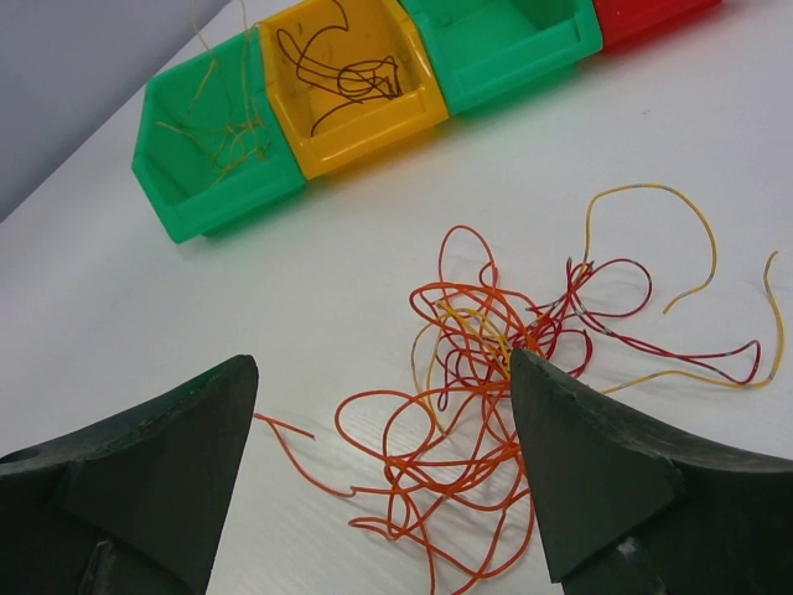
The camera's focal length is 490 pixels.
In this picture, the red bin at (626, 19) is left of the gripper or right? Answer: Right, I think.
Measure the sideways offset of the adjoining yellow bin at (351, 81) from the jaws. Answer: It's 4.0 cm to the left.
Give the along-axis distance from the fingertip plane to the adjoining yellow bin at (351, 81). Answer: 39.1 cm forward.
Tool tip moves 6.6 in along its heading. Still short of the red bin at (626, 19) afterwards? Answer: yes
